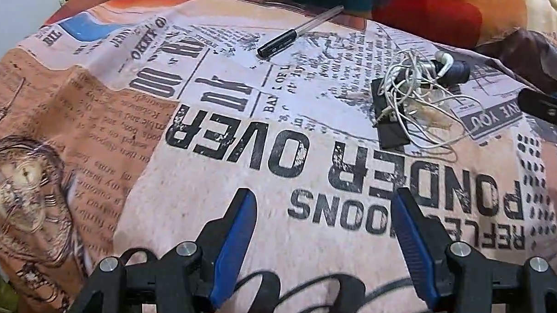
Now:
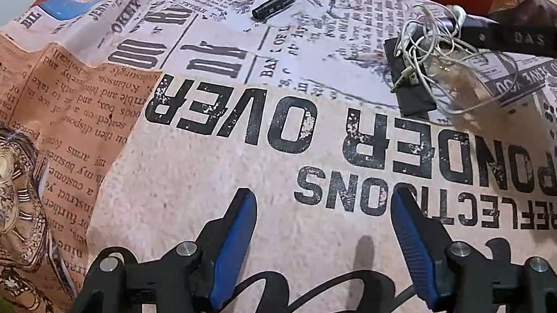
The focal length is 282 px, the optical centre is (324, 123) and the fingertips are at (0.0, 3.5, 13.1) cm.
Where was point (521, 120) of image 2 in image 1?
[492, 151]
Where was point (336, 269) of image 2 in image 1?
[318, 271]
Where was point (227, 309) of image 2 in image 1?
[228, 301]
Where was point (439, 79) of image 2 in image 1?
[417, 116]
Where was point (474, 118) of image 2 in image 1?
[446, 151]
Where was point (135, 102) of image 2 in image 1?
[156, 127]
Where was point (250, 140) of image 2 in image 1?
[253, 166]
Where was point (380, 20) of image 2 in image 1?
[370, 60]
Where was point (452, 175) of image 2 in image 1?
[420, 200]
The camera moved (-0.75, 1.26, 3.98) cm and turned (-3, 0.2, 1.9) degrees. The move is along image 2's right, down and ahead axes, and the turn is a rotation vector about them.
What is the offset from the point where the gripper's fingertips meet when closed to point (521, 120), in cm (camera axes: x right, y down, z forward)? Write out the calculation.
Match in image 1: (492, 151)
Lens distortion: too large to triangulate
Depth: about 20.4 cm
Right of the camera: about 17.4 cm
Down from the camera: about -0.3 cm
Offset = (right, down, depth) - fingertips = (17.4, -0.3, 20.4) - (0.0, 3.5, 13.1) = (17.4, -3.8, 7.3) cm
Between the fingers? no
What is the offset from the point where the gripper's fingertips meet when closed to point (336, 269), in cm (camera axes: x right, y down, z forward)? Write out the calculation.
Match in image 1: (318, 271)
Lens distortion: too large to triangulate
Depth: about 13.2 cm
Right of the camera: about 0.7 cm
Down from the camera: about 7.6 cm
Offset = (right, down, depth) - fingertips = (0.7, 7.6, 13.2) - (0.0, 3.5, 13.1) = (0.7, 4.1, 0.1) cm
Between the fingers? no
